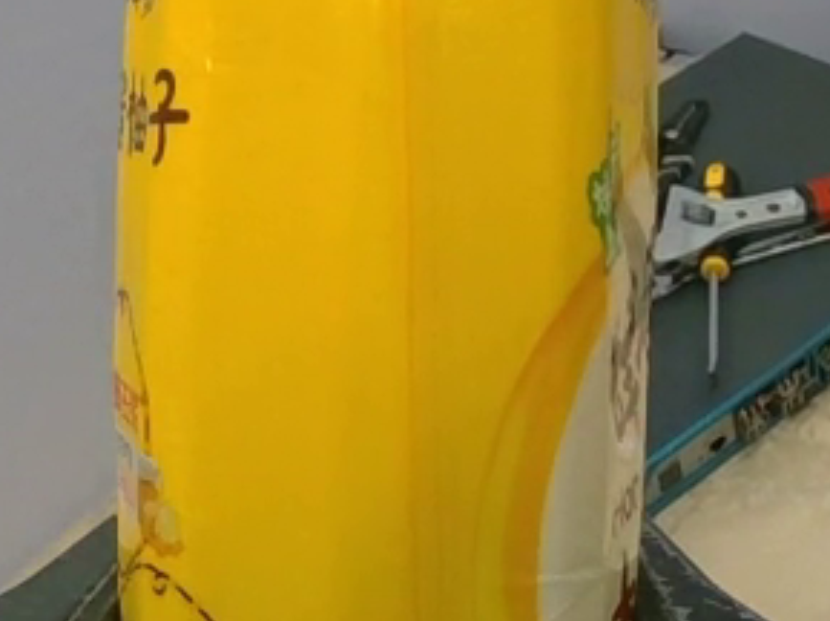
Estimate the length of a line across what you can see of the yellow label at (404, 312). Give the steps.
Real span ≈ 4.4 cm
Edge pixels: (117, 303), (648, 320)
Span in the image = √((648 − 117)² + (320 − 303)²) = 531 px
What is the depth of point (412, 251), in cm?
9.3
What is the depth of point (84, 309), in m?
0.784
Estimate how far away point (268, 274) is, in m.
0.095
